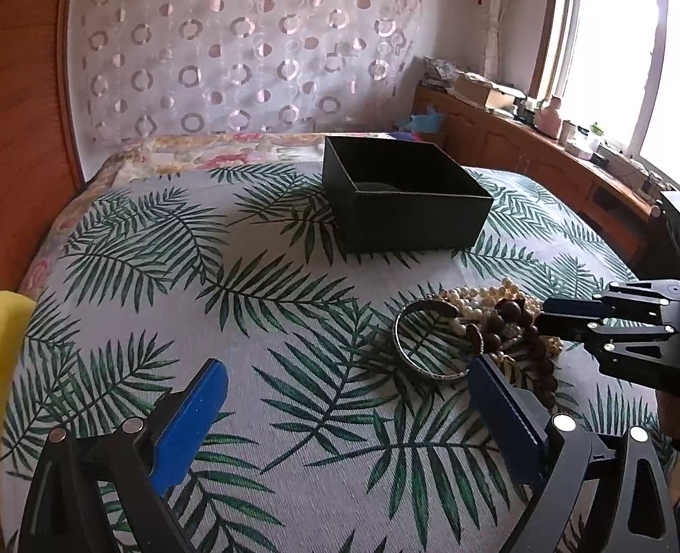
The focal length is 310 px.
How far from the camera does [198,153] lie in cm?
107.8

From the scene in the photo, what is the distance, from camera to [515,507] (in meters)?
0.110

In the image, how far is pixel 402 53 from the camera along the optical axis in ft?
5.607

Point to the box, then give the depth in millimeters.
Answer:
(399,198), 215 millimeters

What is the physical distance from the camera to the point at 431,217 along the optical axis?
0.235 meters

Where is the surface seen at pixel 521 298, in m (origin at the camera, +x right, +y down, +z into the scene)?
(0.133, 0.016, 0.198)

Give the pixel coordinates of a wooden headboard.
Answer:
[9, 108]

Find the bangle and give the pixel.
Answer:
(424, 354)

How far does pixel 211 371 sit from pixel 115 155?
135.9cm

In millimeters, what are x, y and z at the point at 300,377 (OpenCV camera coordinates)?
(-22, 56, 165)

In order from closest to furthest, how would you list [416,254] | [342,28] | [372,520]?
[372,520] → [416,254] → [342,28]

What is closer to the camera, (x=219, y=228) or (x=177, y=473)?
(x=177, y=473)

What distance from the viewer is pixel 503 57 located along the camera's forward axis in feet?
4.979

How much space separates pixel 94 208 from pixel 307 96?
74.77 inches

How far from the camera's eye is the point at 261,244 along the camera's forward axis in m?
0.246

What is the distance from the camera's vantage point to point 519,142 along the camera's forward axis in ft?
4.168

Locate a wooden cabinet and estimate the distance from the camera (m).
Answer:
(539, 153), 1.171 m

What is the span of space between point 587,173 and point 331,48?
166.0 centimetres

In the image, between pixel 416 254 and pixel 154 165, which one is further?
pixel 154 165

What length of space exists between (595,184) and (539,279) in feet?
3.861

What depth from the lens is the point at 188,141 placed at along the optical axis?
1119 mm
